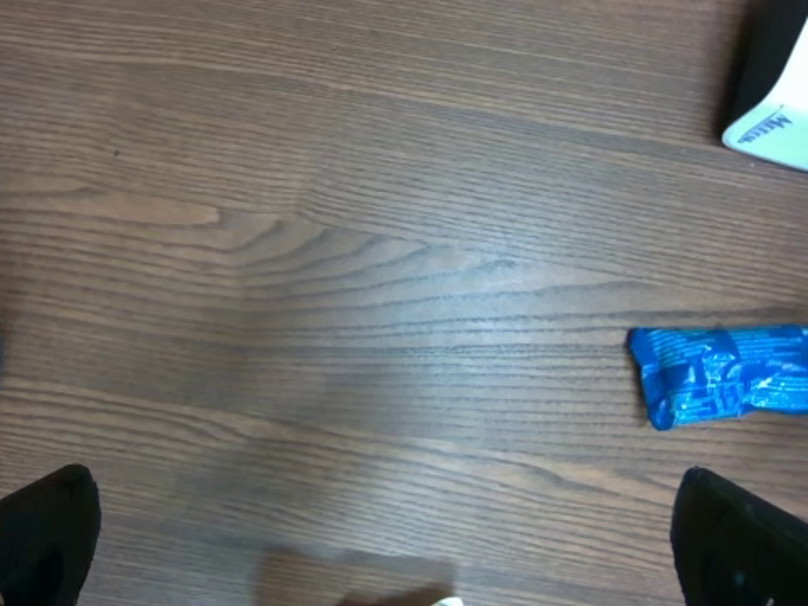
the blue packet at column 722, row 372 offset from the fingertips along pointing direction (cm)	21.2
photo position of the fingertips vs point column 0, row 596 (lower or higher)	higher
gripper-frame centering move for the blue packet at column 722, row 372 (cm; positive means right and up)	21.2, -11.3
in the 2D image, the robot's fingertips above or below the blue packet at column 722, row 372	below
